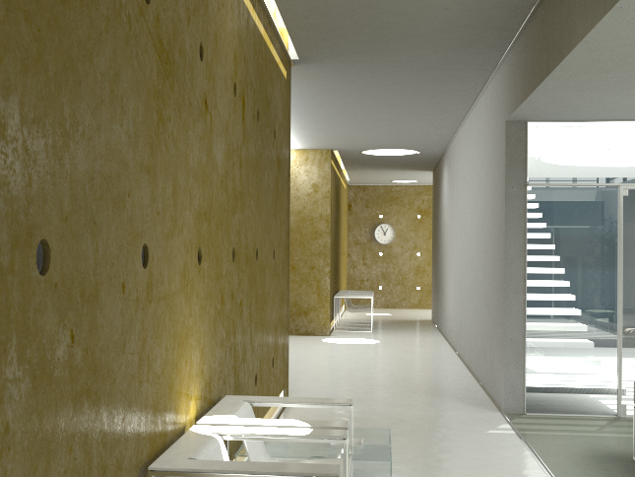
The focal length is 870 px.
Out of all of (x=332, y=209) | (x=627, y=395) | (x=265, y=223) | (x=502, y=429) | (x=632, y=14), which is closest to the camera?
(x=632, y=14)

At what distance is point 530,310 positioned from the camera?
8115 millimetres

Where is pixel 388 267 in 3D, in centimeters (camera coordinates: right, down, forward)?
(188, 77, 2326)

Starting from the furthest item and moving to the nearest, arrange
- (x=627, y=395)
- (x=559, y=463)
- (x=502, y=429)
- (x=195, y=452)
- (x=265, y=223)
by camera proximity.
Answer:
(x=627, y=395) > (x=502, y=429) > (x=265, y=223) > (x=559, y=463) > (x=195, y=452)

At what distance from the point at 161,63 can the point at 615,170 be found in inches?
223

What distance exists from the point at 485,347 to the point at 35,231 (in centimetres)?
781

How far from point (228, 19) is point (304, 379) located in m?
5.80

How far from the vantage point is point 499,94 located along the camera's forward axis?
8590 millimetres

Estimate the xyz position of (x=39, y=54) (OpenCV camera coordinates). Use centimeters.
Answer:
(-72, -48, 225)

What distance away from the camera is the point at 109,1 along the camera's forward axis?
111 inches

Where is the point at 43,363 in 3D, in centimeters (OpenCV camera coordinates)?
(-72, 33, 228)

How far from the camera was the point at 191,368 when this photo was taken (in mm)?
4096

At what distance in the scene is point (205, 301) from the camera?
4.41 m

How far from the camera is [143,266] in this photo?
331cm

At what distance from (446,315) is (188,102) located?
1169 cm

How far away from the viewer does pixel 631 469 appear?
6049mm

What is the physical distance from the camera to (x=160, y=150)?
11.5 ft

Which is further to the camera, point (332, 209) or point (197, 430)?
point (332, 209)

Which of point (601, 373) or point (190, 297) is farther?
point (601, 373)

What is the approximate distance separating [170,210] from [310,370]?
24.5 ft

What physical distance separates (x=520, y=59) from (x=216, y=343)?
401 cm

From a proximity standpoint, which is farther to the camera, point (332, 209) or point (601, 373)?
point (332, 209)

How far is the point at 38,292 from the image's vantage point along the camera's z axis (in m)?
2.24
